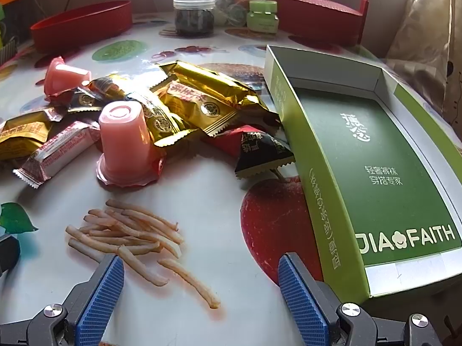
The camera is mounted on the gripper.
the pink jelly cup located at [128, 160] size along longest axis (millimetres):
52
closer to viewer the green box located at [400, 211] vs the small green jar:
green box
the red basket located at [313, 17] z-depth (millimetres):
368
